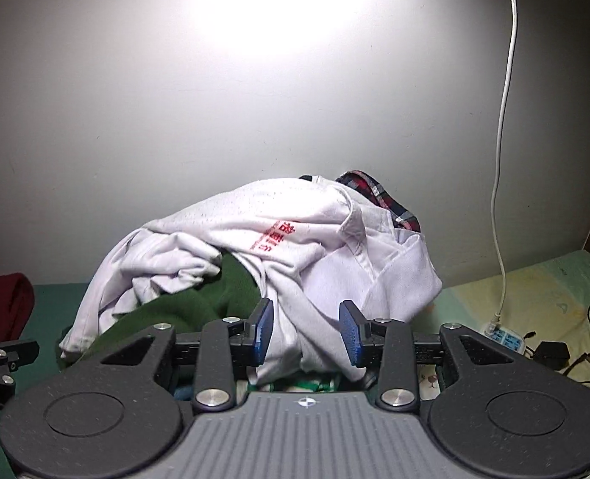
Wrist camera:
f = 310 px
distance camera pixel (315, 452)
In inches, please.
About 1.7 in

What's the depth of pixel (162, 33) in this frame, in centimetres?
About 31.3 cm

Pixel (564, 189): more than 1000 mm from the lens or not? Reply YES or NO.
NO

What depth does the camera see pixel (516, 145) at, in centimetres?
About 48.9 cm

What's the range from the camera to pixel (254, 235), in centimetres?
About 28.9 cm

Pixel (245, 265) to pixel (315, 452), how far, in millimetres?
About 230 mm

